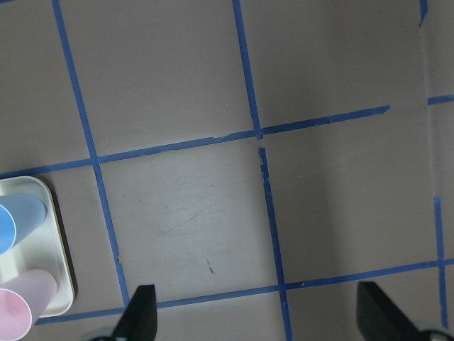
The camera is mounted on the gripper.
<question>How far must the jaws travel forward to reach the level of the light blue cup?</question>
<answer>Along where the gripper points, the separation between its tips and the light blue cup is 27 cm.</answer>
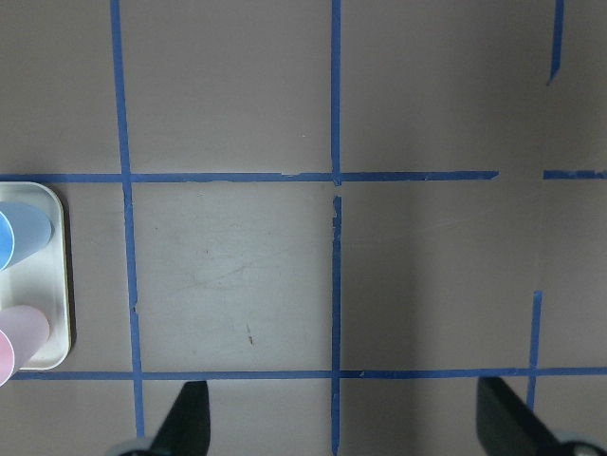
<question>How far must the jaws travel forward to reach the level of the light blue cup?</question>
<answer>Along where the gripper points, the separation between its tips and the light blue cup is 29 cm.</answer>
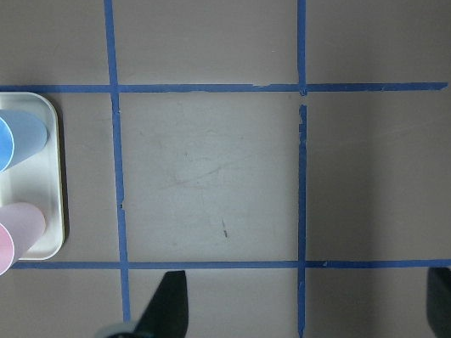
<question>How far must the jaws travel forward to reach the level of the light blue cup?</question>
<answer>Along where the gripper points, the separation between its tips and the light blue cup is 29 cm.</answer>
